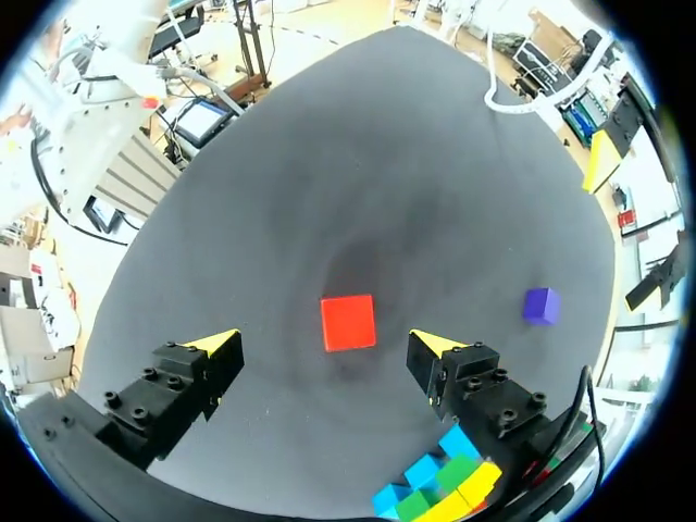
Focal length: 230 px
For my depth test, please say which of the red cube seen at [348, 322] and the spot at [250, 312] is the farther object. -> spot at [250, 312]
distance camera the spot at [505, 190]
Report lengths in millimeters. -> 185
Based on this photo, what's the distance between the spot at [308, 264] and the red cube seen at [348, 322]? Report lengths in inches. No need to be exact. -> 2
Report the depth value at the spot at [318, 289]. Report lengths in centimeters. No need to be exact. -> 16
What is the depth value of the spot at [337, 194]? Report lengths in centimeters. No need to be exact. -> 17
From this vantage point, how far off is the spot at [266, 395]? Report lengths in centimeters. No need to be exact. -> 14
